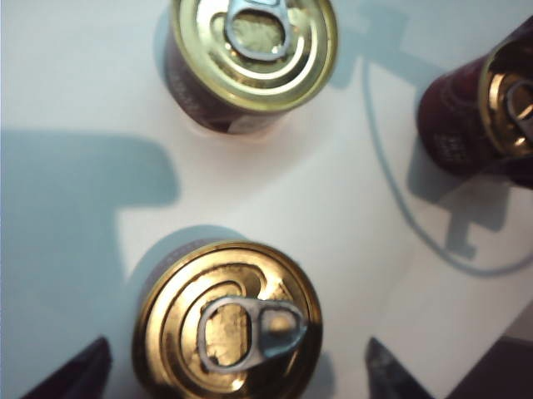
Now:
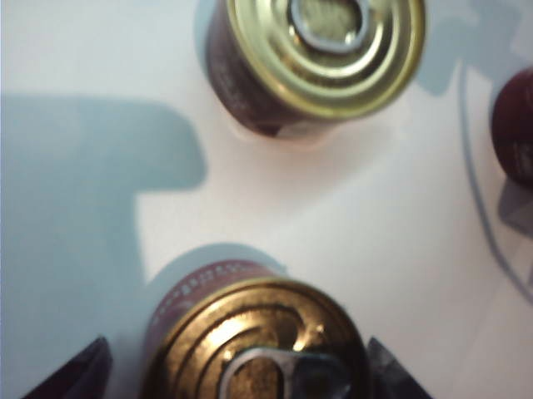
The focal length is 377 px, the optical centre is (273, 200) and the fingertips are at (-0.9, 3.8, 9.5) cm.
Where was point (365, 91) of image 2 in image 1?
[292, 89]
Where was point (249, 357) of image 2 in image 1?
[221, 304]
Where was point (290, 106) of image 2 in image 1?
[232, 105]
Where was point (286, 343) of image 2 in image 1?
[252, 293]
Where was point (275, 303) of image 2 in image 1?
[241, 261]
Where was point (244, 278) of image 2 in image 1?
[213, 243]
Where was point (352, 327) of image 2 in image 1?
[306, 279]
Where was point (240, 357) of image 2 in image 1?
[214, 303]
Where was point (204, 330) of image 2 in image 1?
[184, 284]
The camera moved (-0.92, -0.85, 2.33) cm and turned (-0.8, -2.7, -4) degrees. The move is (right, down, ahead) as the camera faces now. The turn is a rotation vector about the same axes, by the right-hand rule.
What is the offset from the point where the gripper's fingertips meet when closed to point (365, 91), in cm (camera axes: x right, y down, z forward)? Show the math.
Same point in image 1: (292, 89)
Lens distortion: small
With the camera's turn undone = (292, 89) rotated by (0.8, 2.7, 4) degrees = (318, 85)
Disparity in x = 318 - 365 = -47 px
Pixels from centre = 318 - 273 = 45 px
Depth = (focal length * move right - pixels from centre * move ahead) / disparity = (377 * (-0.92) - 45 * 2.33) / (-47) = (-346.84 - 104.85) / (-47) = -451.69 / (-47) = 9.6 cm
Right of the camera = (x - centre x) * depth / focal length = (365 - 273) * 9.6 / 377 = 2.3 cm
Down from the camera = (y - centre y) * depth / focal length = (91 - 200) * 9.6 / 377 = -2.8 cm
Offset = (right, down, depth) - fingertips = (2.3, -2.8, 9.6) - (-0.9, 3.8, 9.5) = (3.2, -6.6, 0.1) cm
Between the fingers? no
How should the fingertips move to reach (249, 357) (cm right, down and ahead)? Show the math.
Same point in image 1: (221, 304)
Lens distortion: small
With the camera's turn undone = (221, 304) rotated by (0.8, 2.7, 4) degrees = (232, 295)
Disparity in y = 295 - 357 = -62 px
Pixels from centre = 295 - 200 = 95 px
Depth = (focal length * move down - pixels from centre * move ahead) / disparity = (377 * (-0.85) - 95 * 2.33) / (-62) = (-320.45 - 221.35) / (-62) = -541.8 / (-62) = 8.7 cm
Right of the camera = (x - centre x) * depth / focal length = (249 - 273) * 8.7 / 377 = -0.6 cm
Down from the camera = (y - centre y) * depth / focal length = (357 - 200) * 8.7 / 377 = 3.6 cm
Offset = (right, down, depth) - fingertips = (-0.6, 3.6, 8.7) - (-0.9, 3.8, 9.5) = (0.3, -0.2, -0.8) cm
Between the fingers? yes
